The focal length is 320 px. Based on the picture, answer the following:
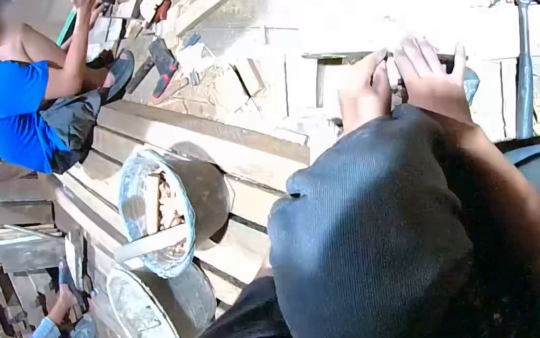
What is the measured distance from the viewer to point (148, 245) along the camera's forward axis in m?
0.645

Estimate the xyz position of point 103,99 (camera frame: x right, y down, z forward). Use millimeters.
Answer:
(-610, -252, 1009)

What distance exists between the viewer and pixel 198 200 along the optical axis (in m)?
0.593

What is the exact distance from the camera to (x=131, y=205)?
0.681m

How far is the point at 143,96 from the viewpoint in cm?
108.0

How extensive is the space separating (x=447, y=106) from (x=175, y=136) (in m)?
0.627

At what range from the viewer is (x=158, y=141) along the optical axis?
0.817 metres

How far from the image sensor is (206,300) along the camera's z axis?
2.453ft

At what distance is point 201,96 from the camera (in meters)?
0.885

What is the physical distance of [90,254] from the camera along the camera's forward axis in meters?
1.641

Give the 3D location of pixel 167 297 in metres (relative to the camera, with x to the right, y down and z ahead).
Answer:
(-0.376, 0.411, 0.992)

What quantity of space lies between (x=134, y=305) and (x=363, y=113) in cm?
79.8

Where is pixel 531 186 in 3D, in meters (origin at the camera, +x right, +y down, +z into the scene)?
(0.290, 0.013, 0.268)

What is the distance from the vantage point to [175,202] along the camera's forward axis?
641 millimetres
